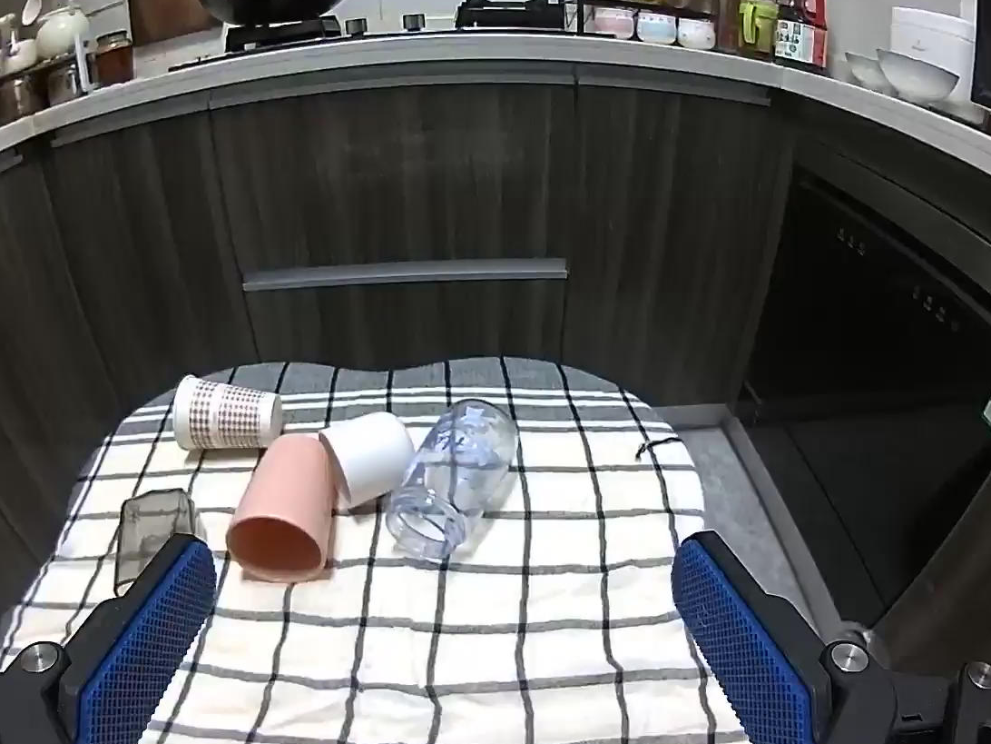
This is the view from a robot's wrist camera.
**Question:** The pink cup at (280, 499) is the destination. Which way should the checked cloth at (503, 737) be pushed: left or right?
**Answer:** left

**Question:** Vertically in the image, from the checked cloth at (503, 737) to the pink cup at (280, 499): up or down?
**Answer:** up

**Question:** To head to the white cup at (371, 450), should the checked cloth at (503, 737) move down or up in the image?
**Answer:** up

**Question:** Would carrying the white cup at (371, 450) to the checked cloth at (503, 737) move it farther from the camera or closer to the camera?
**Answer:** closer

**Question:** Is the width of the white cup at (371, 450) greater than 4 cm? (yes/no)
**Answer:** yes

